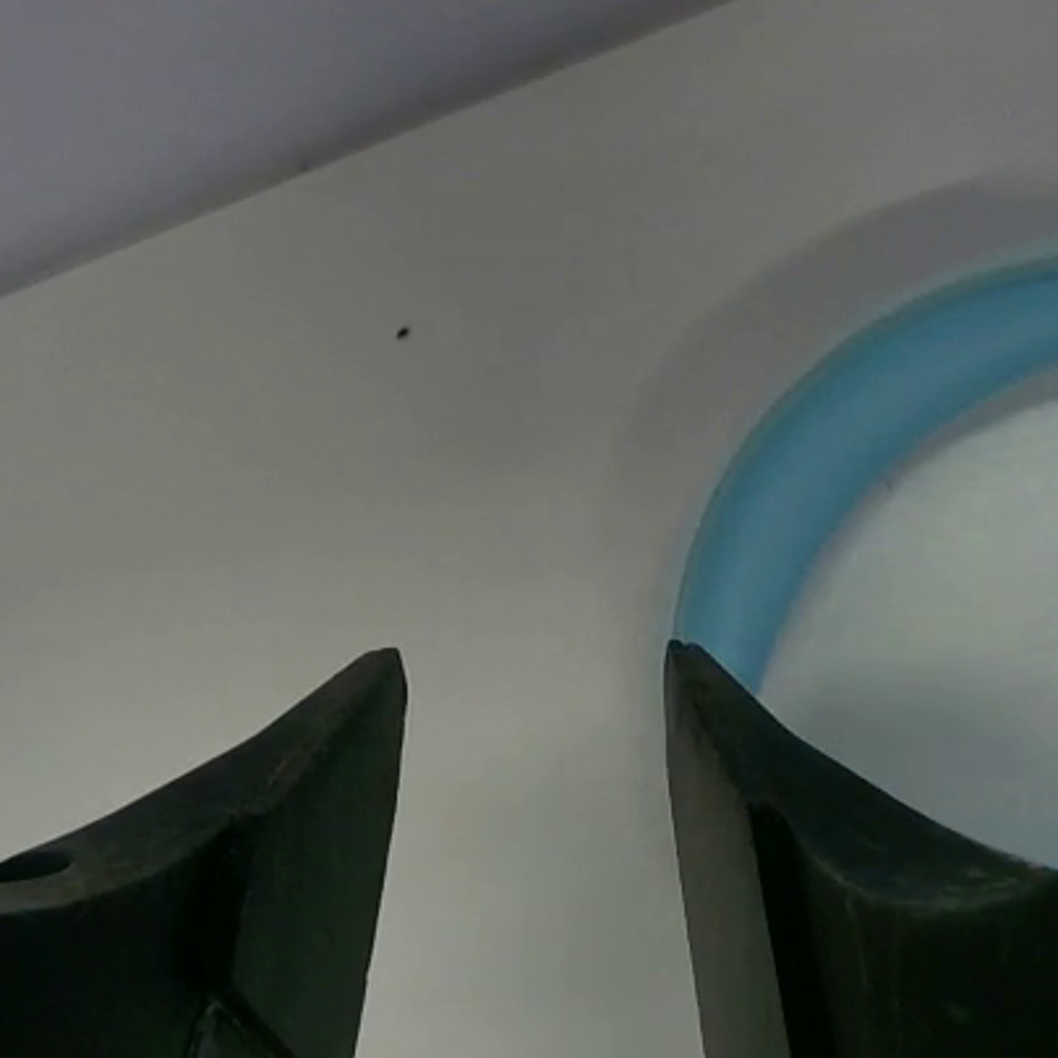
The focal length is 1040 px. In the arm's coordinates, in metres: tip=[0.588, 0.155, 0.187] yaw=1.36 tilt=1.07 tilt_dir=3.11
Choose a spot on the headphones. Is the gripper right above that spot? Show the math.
Headphones: pixel (939, 356)
Going straight down, the gripper lands at: (724, 684)
Offset right in the picture ~ 0.062 m
Offset up in the picture ~ 0.070 m
Picture right, in the arm's axes = (cos(yaw), sin(yaw)) = (cos(1.36), sin(1.36)) = (0.209, 0.978)
Picture up, in the arm's axes = (-sin(yaw), cos(yaw)) = (-0.978, 0.209)
Move = offset right * picture right + offset up * picture up = 0.062 * (0.209, 0.978) + 0.070 * (-0.978, 0.209) = (-0.056, 0.075) m
Goal = tip + move = (0.588, 0.155) + (-0.056, 0.075) = (0.532, 0.230) m
Distance to move = sqrt((-0.056)**2 + 0.075**2) = 0.094 m
Lined up (within 0.02 m)? 0.094 >= 0.02, so no
